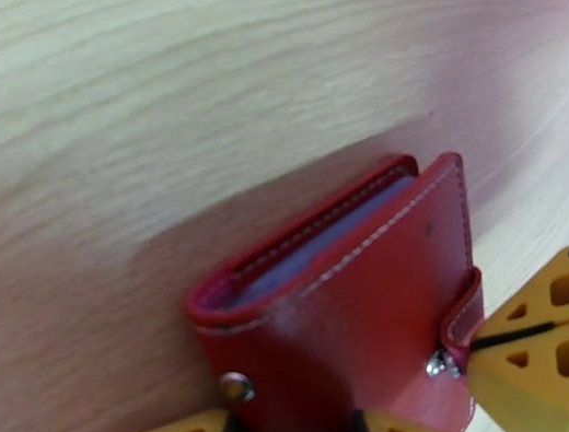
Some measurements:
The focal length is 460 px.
point (356, 190) camera range:
10.3 cm.
point (308, 340) observed depth:
8.1 cm.
point (538, 95) observed depth:
17.3 cm.
